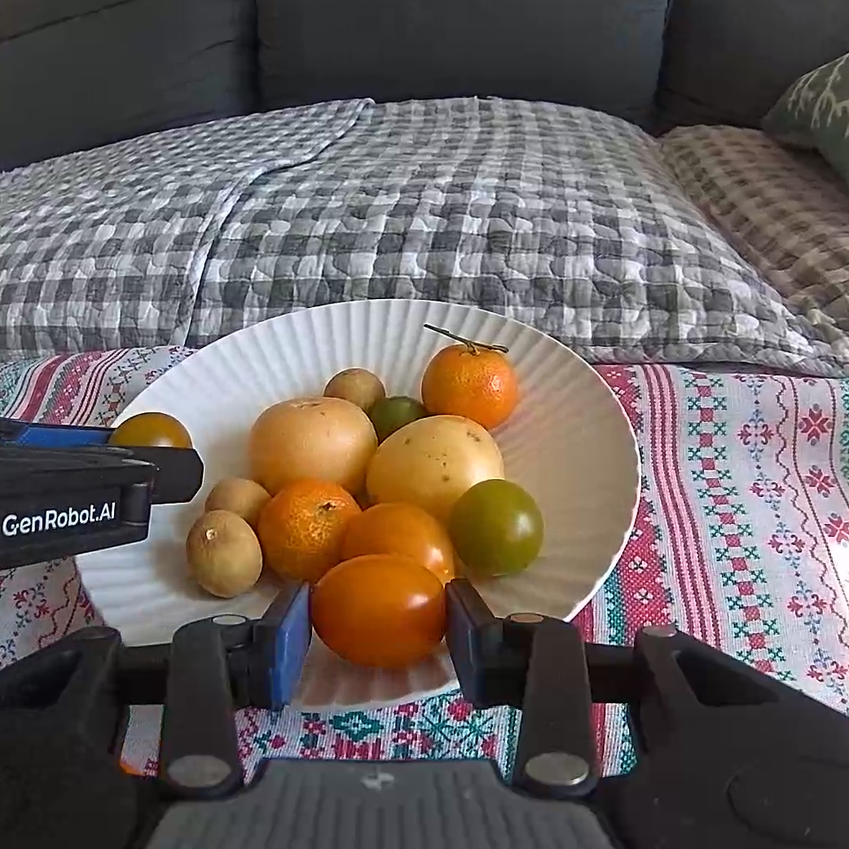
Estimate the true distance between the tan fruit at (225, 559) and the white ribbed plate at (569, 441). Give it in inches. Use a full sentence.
The white ribbed plate at (569, 441) lies at a distance from the tan fruit at (225, 559) of about 5.2 inches.
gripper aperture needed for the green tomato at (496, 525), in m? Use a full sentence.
For the green tomato at (496, 525), the width is 0.028 meters.
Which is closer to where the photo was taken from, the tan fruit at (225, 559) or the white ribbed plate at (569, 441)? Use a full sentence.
From the camera's viewpoint, the closer of the tan fruit at (225, 559) and the white ribbed plate at (569, 441) is the tan fruit.
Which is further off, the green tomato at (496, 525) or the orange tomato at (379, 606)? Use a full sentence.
Measured from the camera, the farther of the green tomato at (496, 525) and the orange tomato at (379, 606) is the green tomato.
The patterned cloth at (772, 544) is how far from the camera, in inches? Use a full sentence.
The patterned cloth at (772, 544) is at a depth of 7.9 inches.
